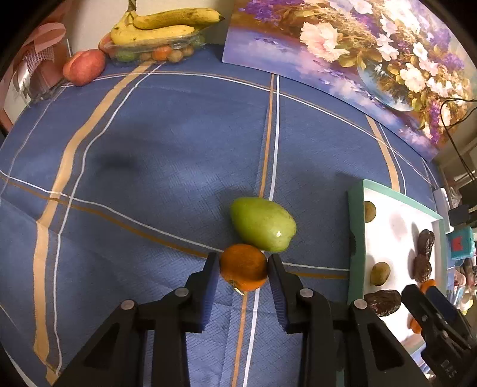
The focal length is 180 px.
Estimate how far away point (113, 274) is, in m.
0.118
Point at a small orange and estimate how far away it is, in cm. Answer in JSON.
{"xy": [242, 262], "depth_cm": 11.5}
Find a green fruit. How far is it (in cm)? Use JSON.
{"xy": [264, 225], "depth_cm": 12.4}
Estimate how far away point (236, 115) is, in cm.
19.0
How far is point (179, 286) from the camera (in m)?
0.128
